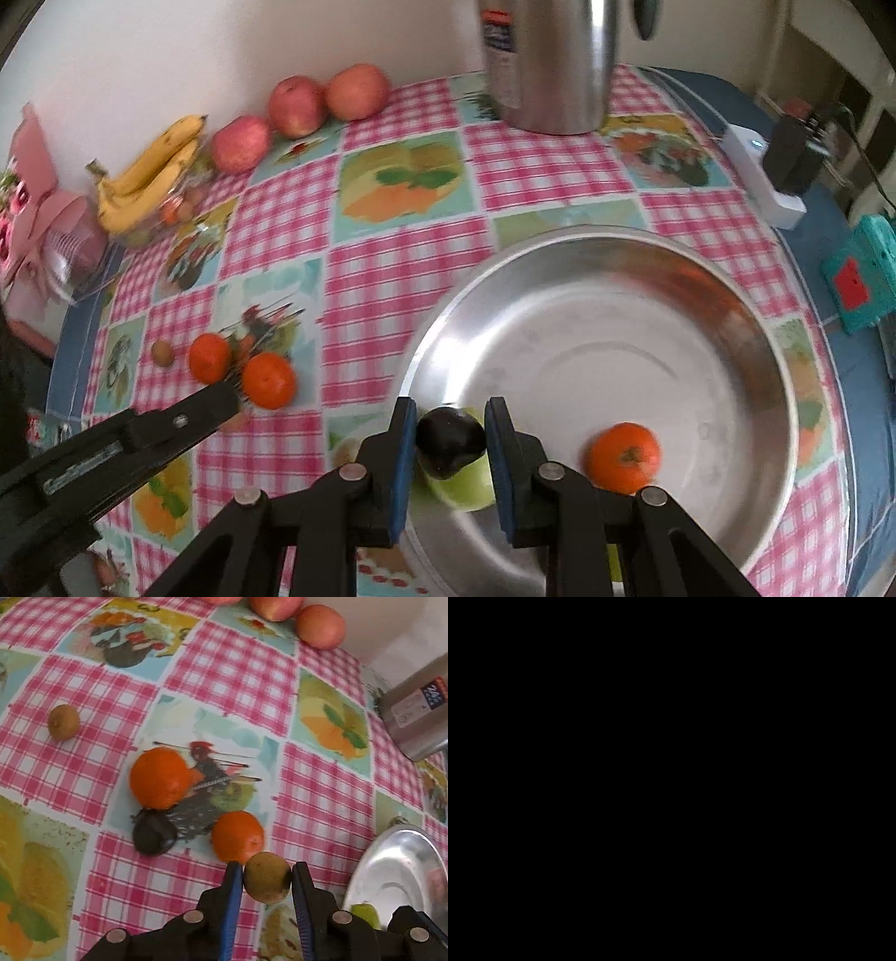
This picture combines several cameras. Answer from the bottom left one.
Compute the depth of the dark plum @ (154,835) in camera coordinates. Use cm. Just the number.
14.6
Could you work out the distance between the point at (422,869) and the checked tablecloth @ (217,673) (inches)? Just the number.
12.9
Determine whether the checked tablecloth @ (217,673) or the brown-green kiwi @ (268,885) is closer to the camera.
brown-green kiwi
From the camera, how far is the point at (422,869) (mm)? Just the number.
232
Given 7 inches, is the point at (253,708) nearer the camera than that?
nope
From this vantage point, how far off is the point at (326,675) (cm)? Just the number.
30.0
